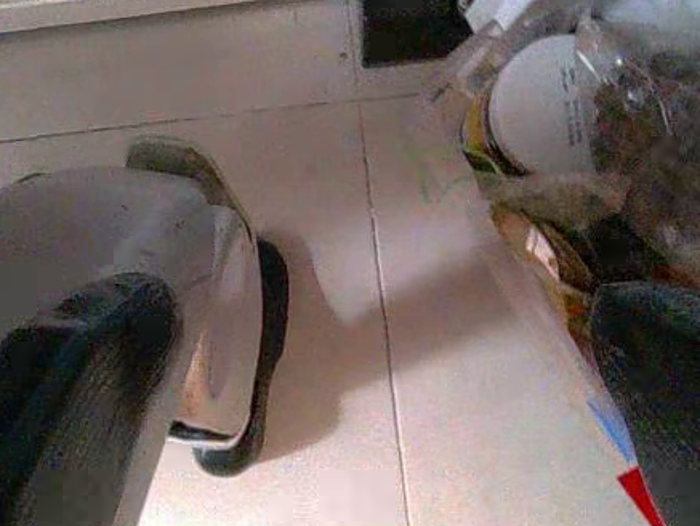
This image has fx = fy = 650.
Q: Depth estimate for the floor located at 361,496, please.
A: 23.6 in
Q: Estimate the distance between the camera and the spot at 324,343.
A: 23.2 in
Q: How far is the spot at 418,372 from me, looking through this camera?
A: 23.3 in
Q: Work out whether the spot at 617,339 or the spot at 300,364 is the more distant one.
A: The spot at 300,364
Q: How long would a straight line from the floor located at 361,496 to the spot at 300,364 be?
A: 5.3 in
Q: How far is it from the spot at 237,29 over to the spot at 322,283?
A: 9.3 in
Q: Estimate how far the spot at 242,47 lies from the spot at 324,343 in the physical scene.
A: 10.8 in
Q: If I'm looking through this camera, how far away is the spot at 322,283?
A: 23.2 in
